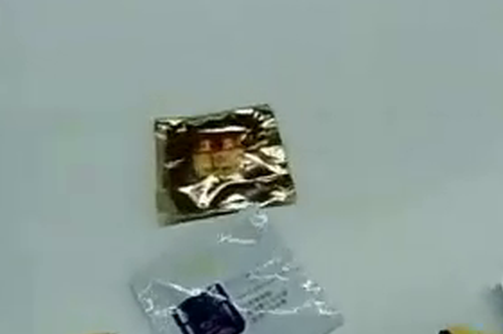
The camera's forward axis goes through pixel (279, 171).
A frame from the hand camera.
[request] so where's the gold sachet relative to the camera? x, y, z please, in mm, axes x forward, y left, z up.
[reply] (186, 27, 1)
